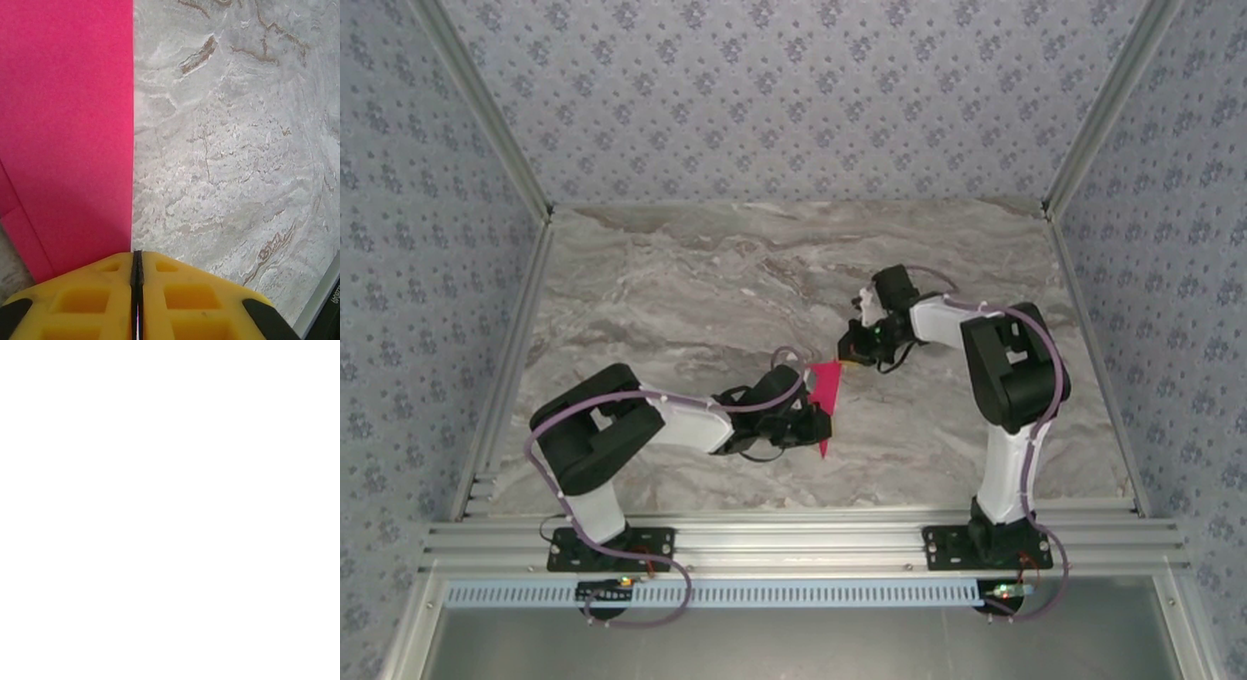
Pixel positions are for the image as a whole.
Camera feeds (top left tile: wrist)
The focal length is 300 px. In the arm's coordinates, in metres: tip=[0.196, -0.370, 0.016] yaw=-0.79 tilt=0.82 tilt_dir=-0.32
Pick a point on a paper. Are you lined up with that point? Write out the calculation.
Paper: pixel (59, 124)
Spot straight below the gripper: (128, 265)
Error right in the image ≈ -0.024 m
Error up in the image ≈ 0.044 m
Image right, in the arm's axes = (cos(yaw), sin(yaw)) = (cos(-0.79), sin(-0.79)) = (0.704, -0.710)
Image up, in the arm's axes = (-sin(yaw), cos(yaw)) = (0.710, 0.704)
Move = error right · image right + error up · image up = -0.024 · (0.704, -0.710) + 0.044 · (0.710, 0.704) = (0.014, 0.048) m
New position = tip + move = (0.196, -0.370) + (0.014, 0.048) = (0.210, -0.322) m
Distance to move = √(0.014² + 0.048²) = 0.050 m
Lined up (within 0.02 m)? 0.050 ≥ 0.02, so no
